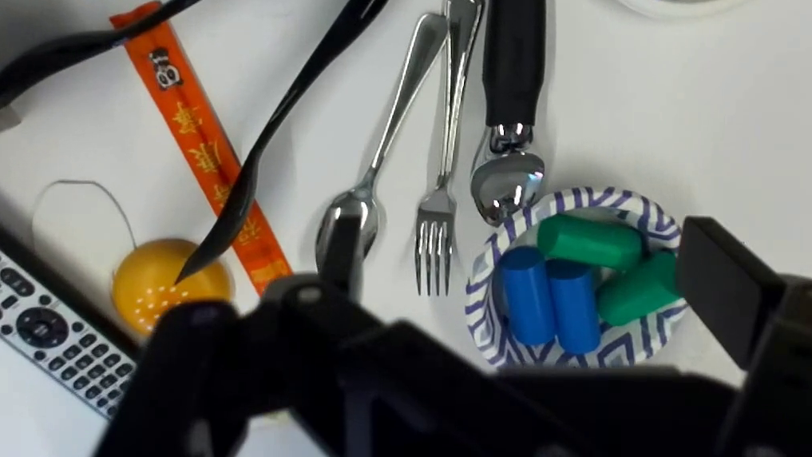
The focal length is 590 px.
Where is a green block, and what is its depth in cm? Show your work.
Pixel: (636, 294)
Opposite edges: (630, 270), (651, 313)
Size in the image = sqrt((651 - 630)**2 + (313 - 270)**2) = 48 px
Real size ~ 3.1 cm
Depth = focal length * real size / size in the image = 590 * 3.1 / 48 = 38.1 cm
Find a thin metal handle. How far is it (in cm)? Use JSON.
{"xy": [465, 2], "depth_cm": 34.6}
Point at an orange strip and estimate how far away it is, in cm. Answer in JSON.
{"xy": [160, 62], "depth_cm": 33.7}
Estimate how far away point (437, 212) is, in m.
0.389
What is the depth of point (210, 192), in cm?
36.6
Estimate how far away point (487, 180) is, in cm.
37.5
